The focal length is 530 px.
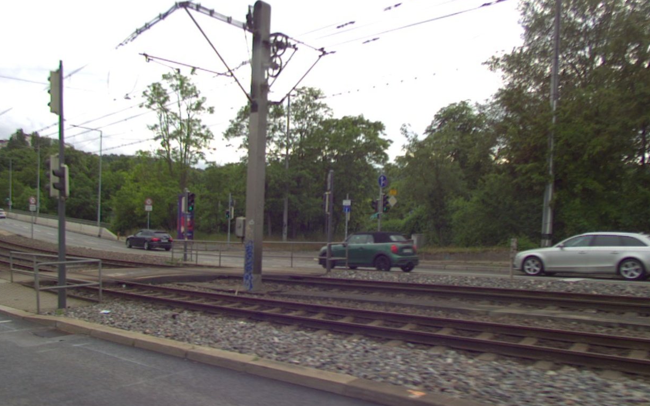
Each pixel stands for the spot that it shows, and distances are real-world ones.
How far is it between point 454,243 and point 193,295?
1751cm

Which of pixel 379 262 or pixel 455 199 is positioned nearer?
pixel 379 262

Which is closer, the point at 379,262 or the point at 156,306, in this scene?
the point at 156,306

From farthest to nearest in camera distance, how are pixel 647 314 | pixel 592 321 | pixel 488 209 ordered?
pixel 488 209
pixel 647 314
pixel 592 321

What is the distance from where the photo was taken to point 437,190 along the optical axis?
91.4 feet

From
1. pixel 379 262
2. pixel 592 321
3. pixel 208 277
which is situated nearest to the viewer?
pixel 592 321

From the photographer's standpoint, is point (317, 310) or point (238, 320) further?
point (317, 310)

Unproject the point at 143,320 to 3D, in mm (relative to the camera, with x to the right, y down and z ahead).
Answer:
(-3321, 2079, 9448)

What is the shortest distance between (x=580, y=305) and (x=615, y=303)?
1.48m

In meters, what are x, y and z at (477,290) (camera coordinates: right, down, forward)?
(3.52, 1.98, 12.49)

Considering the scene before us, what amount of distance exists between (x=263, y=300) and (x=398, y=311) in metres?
3.63

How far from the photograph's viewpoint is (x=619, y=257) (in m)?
16.2

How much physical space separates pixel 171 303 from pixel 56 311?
255 cm

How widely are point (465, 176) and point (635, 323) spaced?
19.9 metres

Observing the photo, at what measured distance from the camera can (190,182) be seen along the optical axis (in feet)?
173

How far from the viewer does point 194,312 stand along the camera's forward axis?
1045 cm

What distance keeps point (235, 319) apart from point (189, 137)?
135ft

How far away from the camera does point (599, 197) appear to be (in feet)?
77.9

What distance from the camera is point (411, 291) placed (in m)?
12.2

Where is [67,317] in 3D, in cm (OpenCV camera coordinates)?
(-513, 220, 1023)

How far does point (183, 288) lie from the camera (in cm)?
1510

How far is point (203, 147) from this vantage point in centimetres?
5069

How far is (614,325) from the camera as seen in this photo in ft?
26.3
